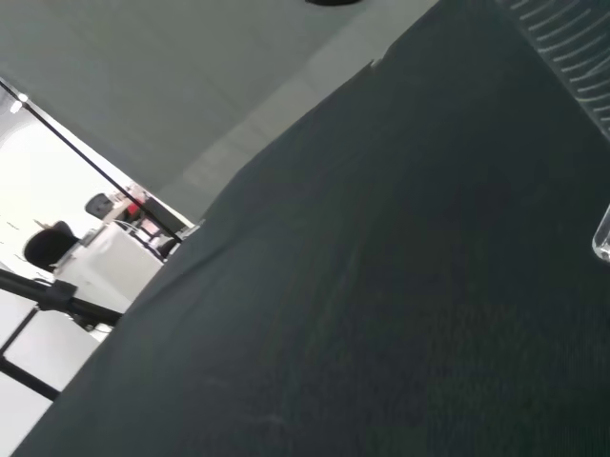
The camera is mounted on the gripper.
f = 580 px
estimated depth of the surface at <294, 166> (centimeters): 62.0
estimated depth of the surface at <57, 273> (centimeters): 271.6
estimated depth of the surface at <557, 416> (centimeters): 14.0
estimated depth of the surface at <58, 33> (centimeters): 220.6
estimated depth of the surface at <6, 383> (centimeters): 164.6
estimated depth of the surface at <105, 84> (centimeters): 234.6
